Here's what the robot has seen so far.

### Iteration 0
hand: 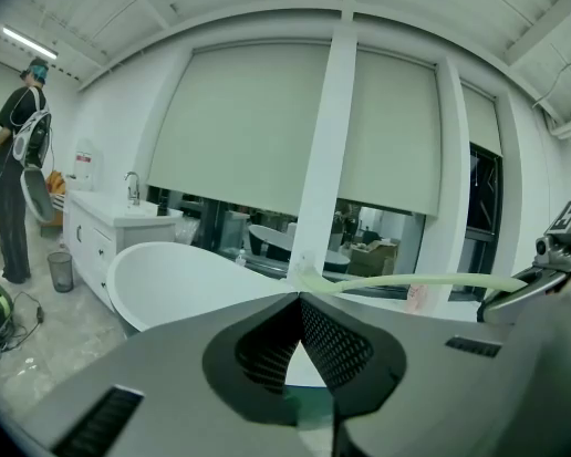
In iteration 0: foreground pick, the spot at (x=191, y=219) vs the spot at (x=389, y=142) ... spot at (x=389, y=142)

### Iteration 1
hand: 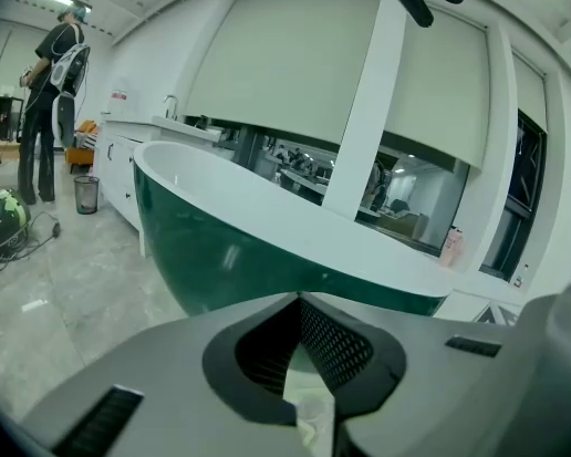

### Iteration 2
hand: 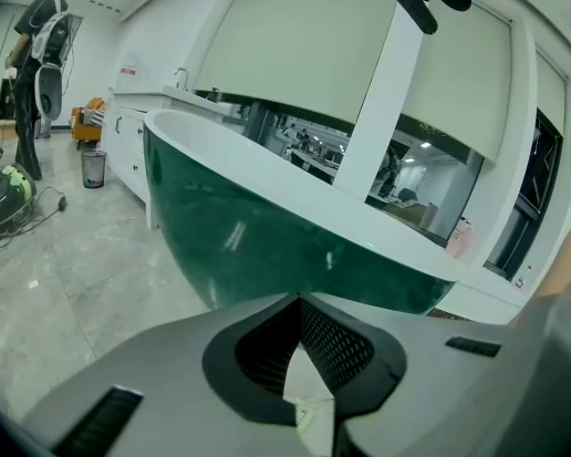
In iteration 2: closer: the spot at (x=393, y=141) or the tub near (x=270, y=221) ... tub near (x=270, y=221)
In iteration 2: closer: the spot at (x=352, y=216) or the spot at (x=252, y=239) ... spot at (x=252, y=239)
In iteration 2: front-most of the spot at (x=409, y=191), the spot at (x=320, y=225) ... spot at (x=320, y=225)
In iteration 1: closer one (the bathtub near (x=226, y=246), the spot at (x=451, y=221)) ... bathtub near (x=226, y=246)
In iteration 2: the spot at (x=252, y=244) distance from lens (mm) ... 340
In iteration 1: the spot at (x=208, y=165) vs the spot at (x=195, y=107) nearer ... spot at (x=208, y=165)
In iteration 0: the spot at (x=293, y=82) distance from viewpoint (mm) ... 1014
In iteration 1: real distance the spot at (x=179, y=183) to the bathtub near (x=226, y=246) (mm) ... 537
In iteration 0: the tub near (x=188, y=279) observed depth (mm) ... 892
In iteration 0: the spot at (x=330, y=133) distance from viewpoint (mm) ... 889
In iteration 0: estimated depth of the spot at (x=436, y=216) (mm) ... 921
